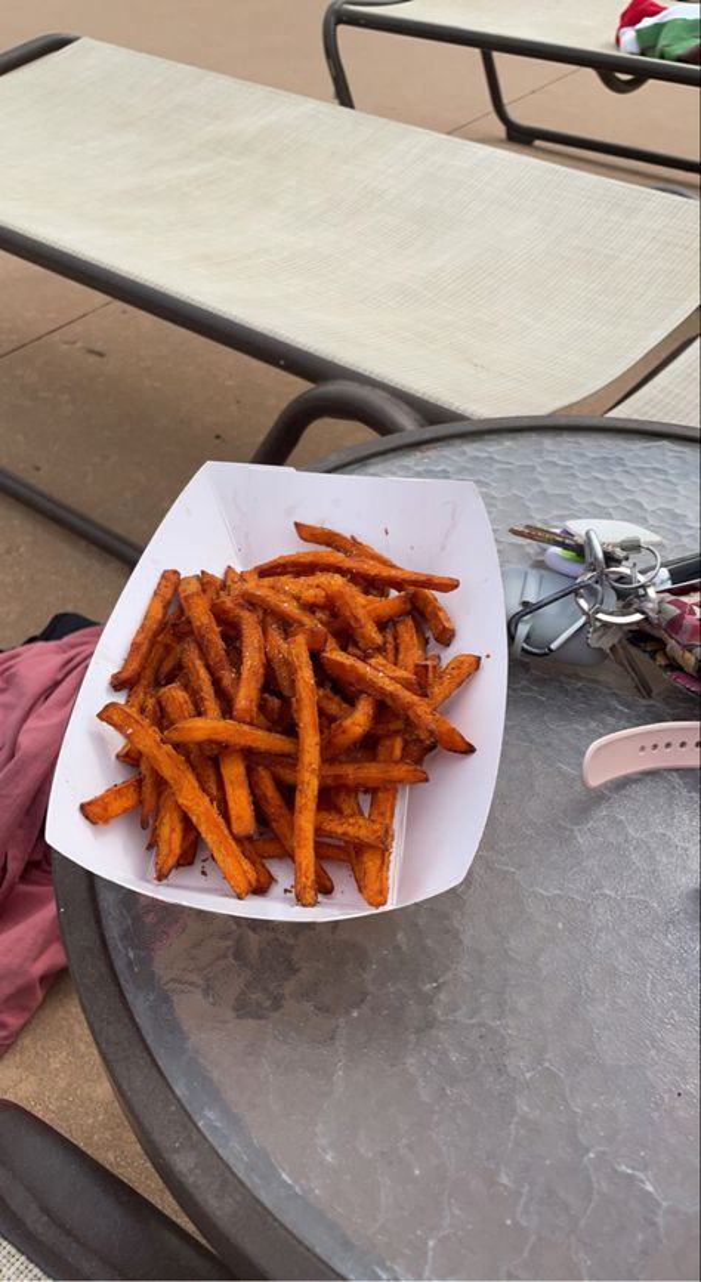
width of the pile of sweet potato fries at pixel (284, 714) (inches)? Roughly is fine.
5 inches
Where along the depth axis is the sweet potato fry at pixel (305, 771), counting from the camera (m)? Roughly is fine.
0.53 meters
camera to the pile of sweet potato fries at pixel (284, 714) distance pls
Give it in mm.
566 millimeters
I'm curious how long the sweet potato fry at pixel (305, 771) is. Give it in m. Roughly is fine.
0.09 meters
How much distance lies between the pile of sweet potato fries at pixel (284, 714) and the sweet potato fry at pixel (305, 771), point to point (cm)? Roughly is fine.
4 centimeters
